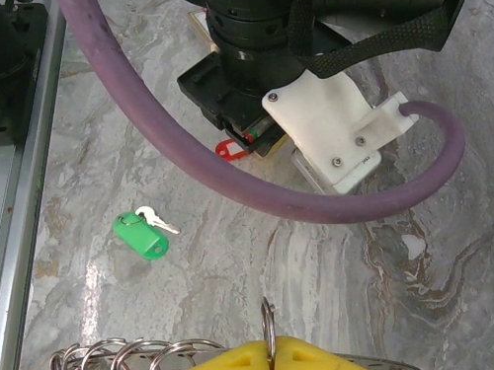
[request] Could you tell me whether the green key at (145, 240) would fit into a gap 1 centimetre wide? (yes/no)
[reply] No
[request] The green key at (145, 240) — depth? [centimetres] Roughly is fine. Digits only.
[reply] 29
